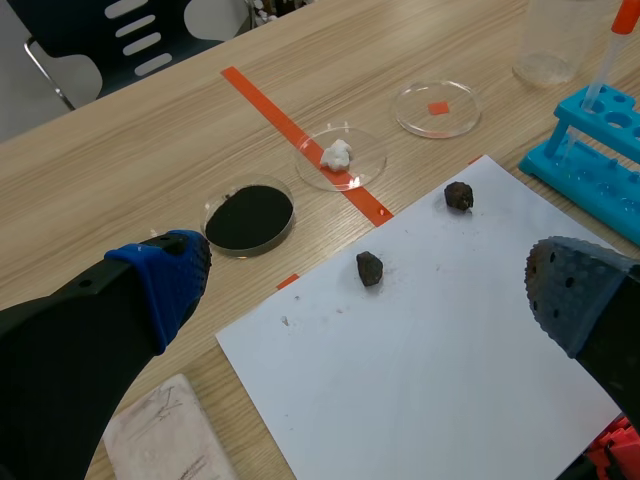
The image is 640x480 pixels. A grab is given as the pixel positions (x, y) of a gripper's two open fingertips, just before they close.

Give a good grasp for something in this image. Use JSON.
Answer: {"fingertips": [[319, 151], [359, 166]]}

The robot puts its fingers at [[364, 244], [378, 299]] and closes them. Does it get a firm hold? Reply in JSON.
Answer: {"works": true}

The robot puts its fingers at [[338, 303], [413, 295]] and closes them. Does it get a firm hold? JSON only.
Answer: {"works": false, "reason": "misses"}

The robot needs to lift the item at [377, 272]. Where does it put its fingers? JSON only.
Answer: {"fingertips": [[345, 275], [395, 266]]}

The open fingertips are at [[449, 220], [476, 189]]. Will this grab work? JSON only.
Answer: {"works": true}

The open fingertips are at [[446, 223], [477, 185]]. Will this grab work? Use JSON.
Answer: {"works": true}

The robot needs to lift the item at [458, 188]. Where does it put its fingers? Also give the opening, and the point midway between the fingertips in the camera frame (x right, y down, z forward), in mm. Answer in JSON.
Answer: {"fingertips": [[437, 188], [479, 212]], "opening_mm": 44, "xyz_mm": [119, -42, 349]}

